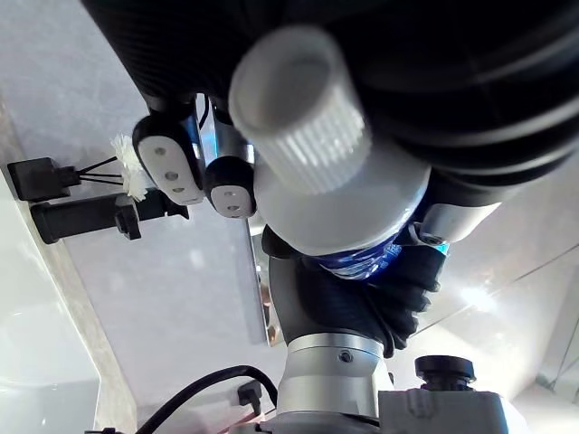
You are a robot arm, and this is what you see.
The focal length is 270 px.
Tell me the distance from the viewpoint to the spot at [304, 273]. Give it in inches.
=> 4.3
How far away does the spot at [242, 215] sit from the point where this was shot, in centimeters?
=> 12.0
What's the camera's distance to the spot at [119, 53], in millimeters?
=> 62
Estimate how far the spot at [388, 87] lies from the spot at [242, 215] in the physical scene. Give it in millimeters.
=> 82
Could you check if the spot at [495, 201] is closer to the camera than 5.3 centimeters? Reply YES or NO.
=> NO
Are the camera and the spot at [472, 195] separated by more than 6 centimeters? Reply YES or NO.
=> YES
